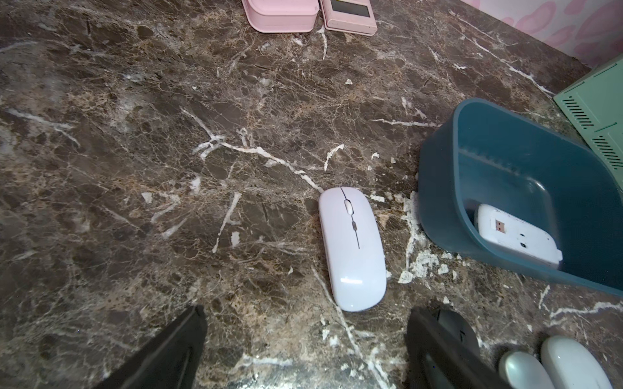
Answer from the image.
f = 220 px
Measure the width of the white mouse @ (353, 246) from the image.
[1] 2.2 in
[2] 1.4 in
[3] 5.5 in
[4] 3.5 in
1
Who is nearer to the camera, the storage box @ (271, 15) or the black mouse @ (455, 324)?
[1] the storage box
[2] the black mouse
2
